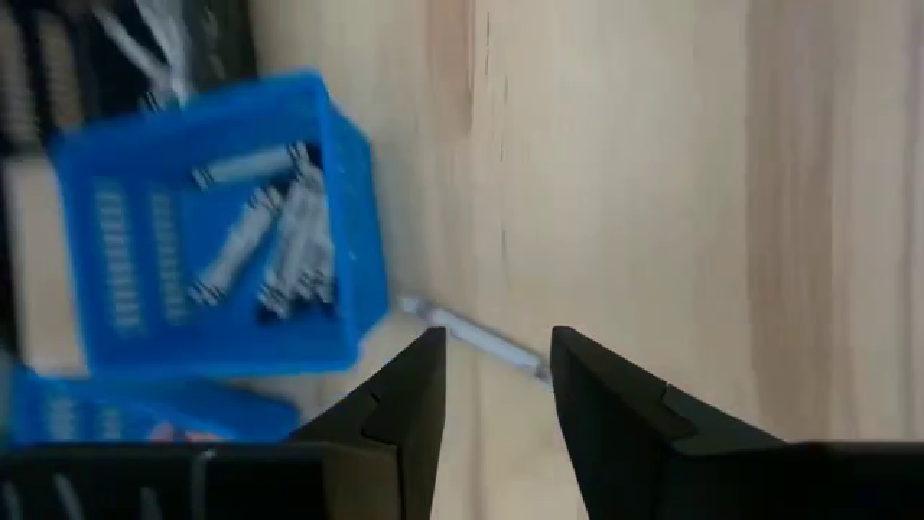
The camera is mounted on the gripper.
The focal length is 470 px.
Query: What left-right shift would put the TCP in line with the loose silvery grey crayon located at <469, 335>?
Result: left: 7mm
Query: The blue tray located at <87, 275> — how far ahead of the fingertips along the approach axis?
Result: 109mm
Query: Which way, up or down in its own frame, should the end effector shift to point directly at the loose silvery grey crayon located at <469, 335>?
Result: down
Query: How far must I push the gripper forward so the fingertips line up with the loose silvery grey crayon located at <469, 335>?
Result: 98mm
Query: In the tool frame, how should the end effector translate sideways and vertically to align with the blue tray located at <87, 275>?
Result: left: 190mm, down: 28mm
